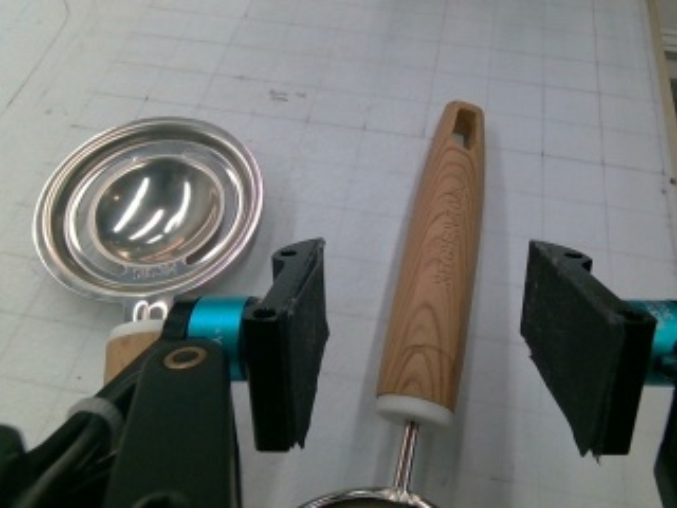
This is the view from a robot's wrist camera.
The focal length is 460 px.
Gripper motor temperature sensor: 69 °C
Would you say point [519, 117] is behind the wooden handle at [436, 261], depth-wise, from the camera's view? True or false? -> true
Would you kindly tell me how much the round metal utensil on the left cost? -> I'm sorry, but I can't tell its price from the photo.
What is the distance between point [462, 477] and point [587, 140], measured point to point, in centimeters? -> 13.7 cm
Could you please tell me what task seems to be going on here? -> The gripper seems to be lining up to grasp a kitchen utensil lying on the table.
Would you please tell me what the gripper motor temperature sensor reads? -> The gripper motor temperature sensor reads 69 °C.
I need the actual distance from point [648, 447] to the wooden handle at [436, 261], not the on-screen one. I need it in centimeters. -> 8.1 cm
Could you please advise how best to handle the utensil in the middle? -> It would be best to close the jaws gently around the middle of its handle and lift it steadily.
